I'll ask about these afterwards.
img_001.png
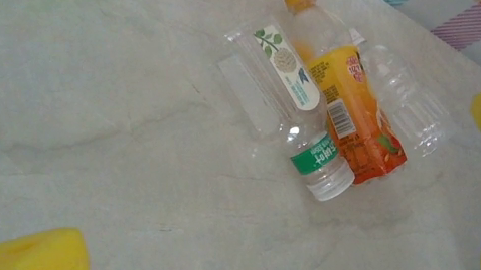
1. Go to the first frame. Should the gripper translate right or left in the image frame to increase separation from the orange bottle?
left
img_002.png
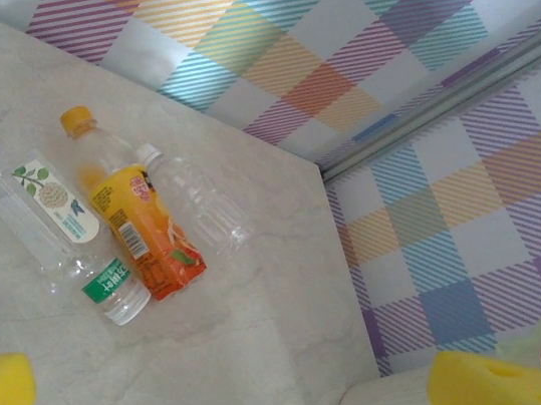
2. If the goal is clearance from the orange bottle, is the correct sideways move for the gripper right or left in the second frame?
right
